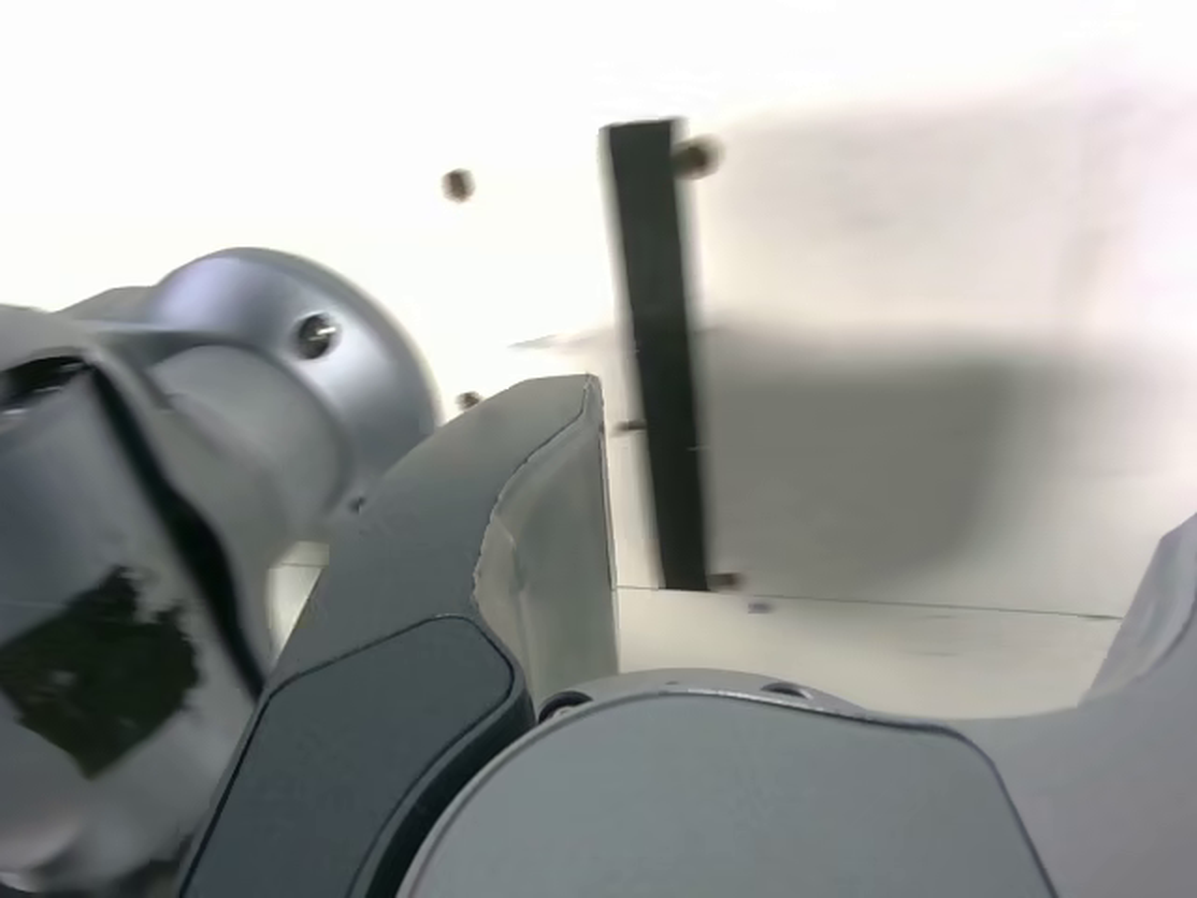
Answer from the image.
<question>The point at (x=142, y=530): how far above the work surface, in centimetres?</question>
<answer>9.5</answer>
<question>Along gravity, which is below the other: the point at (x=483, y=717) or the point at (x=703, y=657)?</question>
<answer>point at (x=703, y=657)</answer>
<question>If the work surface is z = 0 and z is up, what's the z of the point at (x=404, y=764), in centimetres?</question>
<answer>15.7</answer>
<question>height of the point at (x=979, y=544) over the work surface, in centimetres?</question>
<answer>0.0</answer>
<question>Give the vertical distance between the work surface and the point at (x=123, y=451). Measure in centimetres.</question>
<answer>9.0</answer>
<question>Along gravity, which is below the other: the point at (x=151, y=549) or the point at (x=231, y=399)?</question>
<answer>point at (x=231, y=399)</answer>
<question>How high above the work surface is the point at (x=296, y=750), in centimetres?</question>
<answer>15.7</answer>
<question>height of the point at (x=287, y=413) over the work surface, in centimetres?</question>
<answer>3.3</answer>
